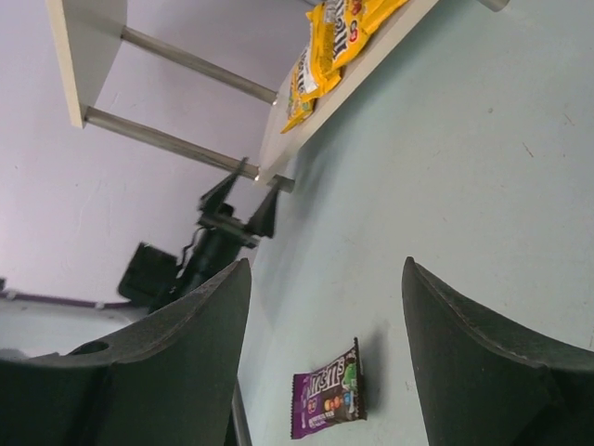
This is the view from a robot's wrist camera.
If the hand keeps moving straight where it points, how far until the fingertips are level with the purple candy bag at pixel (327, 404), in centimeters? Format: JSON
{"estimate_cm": 1.5}
